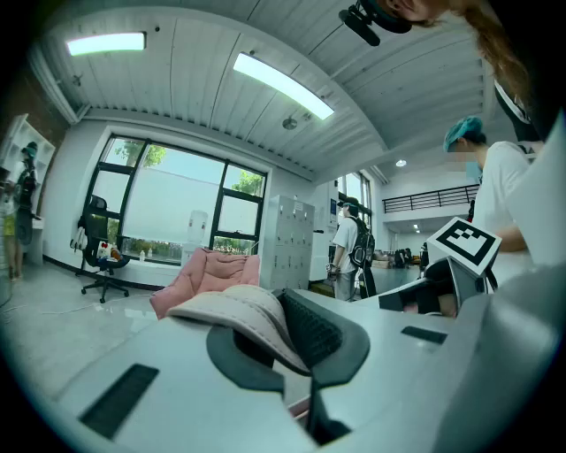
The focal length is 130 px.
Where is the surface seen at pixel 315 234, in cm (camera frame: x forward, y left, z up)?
(276.8, -73.2, -20.3)

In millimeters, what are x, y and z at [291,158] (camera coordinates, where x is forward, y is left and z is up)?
(2954, -255, 1543)

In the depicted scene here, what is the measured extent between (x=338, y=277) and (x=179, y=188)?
2864 millimetres

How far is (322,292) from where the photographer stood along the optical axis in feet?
7.619

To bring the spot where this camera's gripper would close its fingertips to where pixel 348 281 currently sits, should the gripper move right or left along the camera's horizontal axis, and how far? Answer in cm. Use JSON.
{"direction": "right", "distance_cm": 75.2}

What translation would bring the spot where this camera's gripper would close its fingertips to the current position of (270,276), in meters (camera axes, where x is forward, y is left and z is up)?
(2.065, 0.184, -0.829)

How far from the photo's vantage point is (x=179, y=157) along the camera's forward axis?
6.714ft

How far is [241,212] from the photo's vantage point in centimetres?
272.3

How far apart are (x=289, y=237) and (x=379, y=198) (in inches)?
292.32

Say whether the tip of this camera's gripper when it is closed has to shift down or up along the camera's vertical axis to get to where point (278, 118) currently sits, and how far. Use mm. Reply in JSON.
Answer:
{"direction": "up", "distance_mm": 1783}

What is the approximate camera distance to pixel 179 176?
207.1 centimetres

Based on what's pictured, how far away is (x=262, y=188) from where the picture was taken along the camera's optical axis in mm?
3029

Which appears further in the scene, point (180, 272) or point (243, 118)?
point (243, 118)

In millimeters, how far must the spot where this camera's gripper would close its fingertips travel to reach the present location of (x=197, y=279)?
1175

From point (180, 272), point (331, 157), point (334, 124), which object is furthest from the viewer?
point (331, 157)

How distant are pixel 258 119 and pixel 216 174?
133.8cm

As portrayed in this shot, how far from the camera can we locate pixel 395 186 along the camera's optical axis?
20.199ft

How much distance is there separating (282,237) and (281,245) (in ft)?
0.461

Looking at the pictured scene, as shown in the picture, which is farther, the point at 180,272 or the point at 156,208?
the point at 156,208

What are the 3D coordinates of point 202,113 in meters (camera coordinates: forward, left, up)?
(1.667, 1.294, 1.852)

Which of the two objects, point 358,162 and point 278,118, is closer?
point 278,118

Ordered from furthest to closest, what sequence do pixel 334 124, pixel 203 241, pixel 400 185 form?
pixel 400 185, pixel 203 241, pixel 334 124

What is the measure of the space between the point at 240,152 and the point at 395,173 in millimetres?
8551

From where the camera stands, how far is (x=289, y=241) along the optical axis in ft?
7.908

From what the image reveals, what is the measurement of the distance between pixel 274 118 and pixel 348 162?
174.7 cm

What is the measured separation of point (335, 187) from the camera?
4.164m

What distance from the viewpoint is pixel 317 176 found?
133.39 inches
